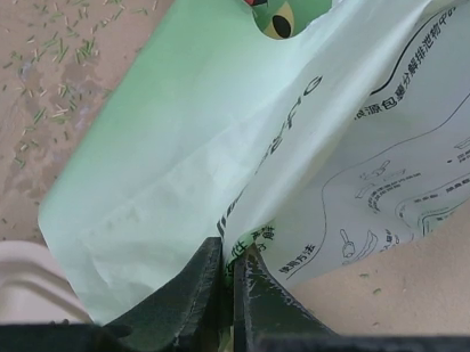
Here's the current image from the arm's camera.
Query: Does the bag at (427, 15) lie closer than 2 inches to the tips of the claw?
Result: no
